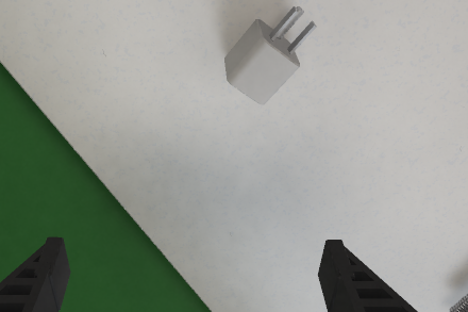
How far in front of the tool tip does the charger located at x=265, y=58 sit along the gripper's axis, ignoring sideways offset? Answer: About 111 millimeters, forward only.
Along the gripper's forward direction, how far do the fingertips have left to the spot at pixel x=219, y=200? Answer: I'd say 146 millimeters.
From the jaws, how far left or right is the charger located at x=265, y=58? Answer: Close to 35 millimeters to the right.
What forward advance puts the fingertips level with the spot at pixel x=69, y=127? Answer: 144 millimeters ahead.
